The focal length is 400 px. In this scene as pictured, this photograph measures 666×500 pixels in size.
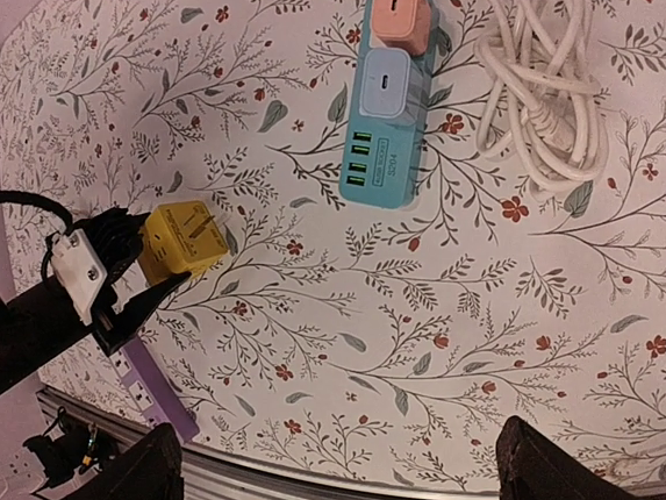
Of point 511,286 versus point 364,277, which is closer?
point 511,286

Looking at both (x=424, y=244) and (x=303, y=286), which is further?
(x=303, y=286)

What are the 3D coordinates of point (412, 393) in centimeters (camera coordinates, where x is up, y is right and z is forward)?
(-12.2, 6.7, 31.8)

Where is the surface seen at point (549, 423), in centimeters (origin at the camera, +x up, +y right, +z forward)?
(-14.4, 17.8, 27.4)

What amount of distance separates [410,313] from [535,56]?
0.707 feet

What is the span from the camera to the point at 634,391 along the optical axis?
0.790 feet

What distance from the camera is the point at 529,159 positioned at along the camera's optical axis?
20.8cm

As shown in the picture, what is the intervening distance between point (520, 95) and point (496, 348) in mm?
186

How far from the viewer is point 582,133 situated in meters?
0.192

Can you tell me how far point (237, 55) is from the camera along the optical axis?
1.075 ft

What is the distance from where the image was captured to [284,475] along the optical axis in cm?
39.8

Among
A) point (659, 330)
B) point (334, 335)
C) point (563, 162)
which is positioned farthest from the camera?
point (334, 335)

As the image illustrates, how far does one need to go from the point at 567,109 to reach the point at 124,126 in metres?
0.440

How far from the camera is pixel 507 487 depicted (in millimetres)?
84

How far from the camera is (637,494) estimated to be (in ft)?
0.803

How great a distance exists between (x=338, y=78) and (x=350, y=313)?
0.628ft

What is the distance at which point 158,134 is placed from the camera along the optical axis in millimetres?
380
